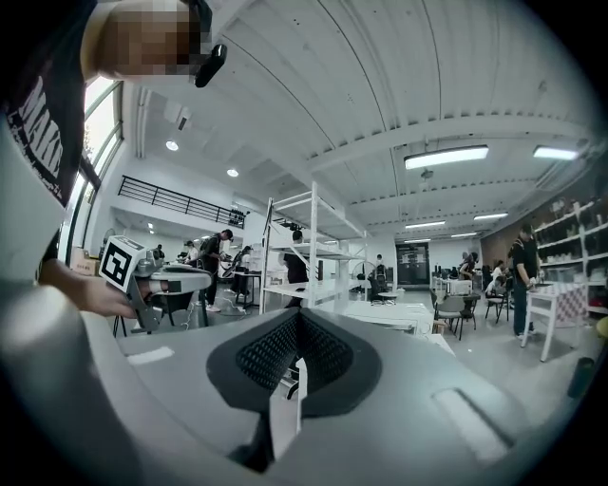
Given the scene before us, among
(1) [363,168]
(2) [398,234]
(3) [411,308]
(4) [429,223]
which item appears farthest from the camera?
(2) [398,234]

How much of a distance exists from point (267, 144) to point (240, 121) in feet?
1.374

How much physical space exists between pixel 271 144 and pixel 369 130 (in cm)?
126.6

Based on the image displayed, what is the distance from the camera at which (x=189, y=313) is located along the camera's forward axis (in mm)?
1861

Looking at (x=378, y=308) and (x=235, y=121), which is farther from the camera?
(x=235, y=121)

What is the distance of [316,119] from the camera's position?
1406 millimetres

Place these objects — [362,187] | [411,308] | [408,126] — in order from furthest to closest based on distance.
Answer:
[362,187], [408,126], [411,308]

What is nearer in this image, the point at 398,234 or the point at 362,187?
the point at 362,187

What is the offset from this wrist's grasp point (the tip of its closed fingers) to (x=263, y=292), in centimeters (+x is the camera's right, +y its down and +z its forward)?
(-39.0, 48.8, 125.4)

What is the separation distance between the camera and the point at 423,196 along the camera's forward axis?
2.681m

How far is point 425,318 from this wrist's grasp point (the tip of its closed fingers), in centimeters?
70.8

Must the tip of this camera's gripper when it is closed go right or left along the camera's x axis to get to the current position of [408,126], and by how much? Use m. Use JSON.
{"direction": "right", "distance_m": 1.296}

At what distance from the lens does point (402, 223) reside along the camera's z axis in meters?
4.508

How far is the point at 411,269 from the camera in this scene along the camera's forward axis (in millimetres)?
4838

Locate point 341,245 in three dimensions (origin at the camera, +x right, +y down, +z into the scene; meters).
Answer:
(0.836, 0.136, 3.053)

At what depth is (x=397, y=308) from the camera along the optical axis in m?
0.621

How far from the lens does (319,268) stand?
5.910 metres

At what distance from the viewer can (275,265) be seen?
5558 millimetres

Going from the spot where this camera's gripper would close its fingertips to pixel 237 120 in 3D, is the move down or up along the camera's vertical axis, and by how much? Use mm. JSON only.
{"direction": "up", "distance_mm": 1398}

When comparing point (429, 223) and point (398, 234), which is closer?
point (429, 223)

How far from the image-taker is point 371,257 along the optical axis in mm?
5268

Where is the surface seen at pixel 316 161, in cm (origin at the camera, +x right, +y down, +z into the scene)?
(20.8, -117.8, 201.8)

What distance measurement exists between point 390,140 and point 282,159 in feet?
4.746

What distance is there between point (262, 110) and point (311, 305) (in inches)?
81.25

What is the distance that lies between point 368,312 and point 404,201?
351.5 cm

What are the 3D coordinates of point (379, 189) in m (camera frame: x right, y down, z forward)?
(1.672, -1.091, 2.826)

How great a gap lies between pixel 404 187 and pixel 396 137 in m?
1.592
